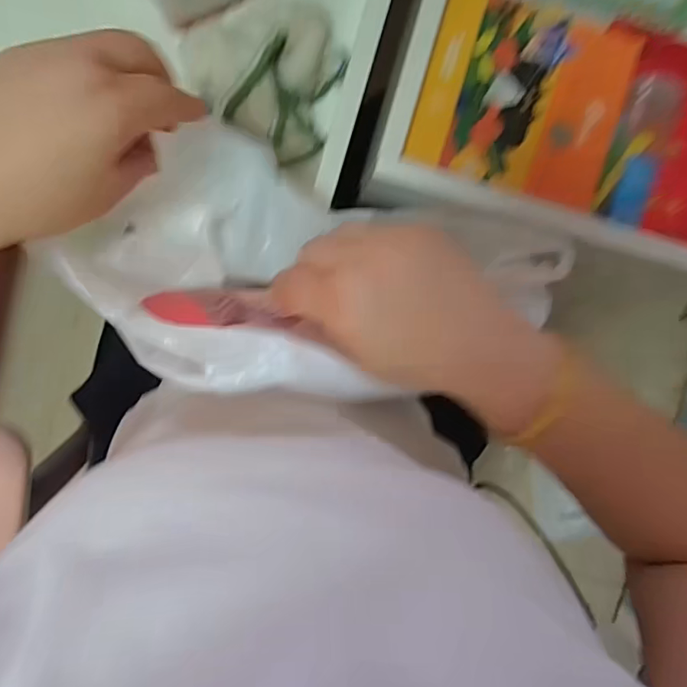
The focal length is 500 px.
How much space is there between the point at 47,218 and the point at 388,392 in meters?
0.183

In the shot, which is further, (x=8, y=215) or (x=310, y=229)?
(x=310, y=229)

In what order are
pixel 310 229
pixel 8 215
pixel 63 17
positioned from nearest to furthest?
pixel 8 215, pixel 310 229, pixel 63 17

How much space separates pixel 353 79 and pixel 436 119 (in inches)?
2.65

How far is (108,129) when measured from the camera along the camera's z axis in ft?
0.665

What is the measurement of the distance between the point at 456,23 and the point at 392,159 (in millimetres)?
115

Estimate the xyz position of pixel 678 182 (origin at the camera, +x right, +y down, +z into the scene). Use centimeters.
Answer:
(28.2, -13.9, 43.9)

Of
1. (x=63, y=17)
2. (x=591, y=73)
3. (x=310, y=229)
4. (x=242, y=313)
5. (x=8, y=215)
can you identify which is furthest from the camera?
(x=63, y=17)

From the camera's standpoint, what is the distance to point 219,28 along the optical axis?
38.0cm

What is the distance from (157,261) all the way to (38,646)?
0.714 feet

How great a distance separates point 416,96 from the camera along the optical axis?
1.128 ft

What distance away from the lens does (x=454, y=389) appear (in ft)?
0.845

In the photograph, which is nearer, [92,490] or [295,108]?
[92,490]

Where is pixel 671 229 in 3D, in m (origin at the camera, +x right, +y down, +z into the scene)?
(0.276, -0.098, 0.440)

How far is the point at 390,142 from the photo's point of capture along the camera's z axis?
34.3cm

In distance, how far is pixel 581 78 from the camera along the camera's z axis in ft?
1.218

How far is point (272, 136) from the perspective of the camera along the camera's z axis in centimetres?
38.6

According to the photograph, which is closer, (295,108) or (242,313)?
(242,313)

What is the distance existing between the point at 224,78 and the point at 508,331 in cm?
28.5

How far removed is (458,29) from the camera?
35.7cm

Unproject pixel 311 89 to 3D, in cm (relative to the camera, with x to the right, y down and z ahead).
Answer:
(-2.9, -21.5, 41.1)

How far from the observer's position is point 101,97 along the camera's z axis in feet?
0.646

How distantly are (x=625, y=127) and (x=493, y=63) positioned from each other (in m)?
0.126
